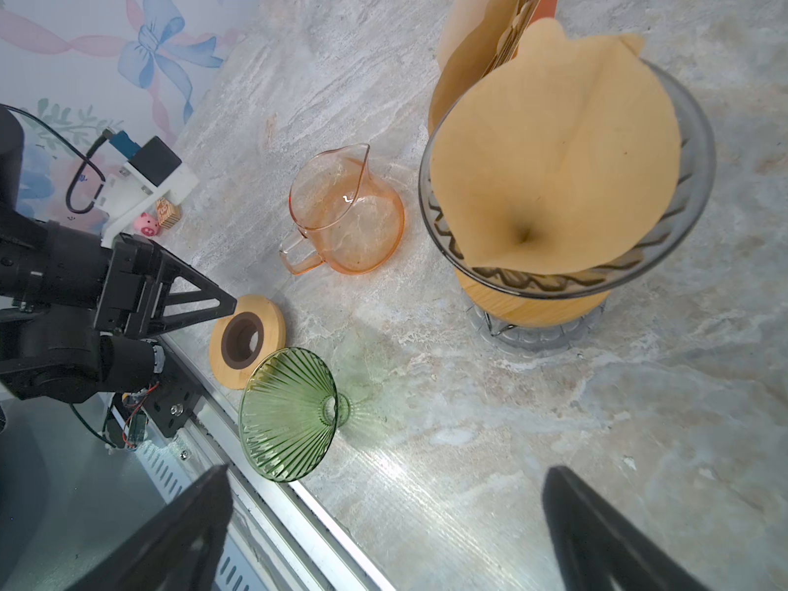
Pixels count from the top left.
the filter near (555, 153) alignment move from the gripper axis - 8.8cm right, then 7.2cm up
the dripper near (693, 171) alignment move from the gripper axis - 11.3cm right, then 7.1cm up
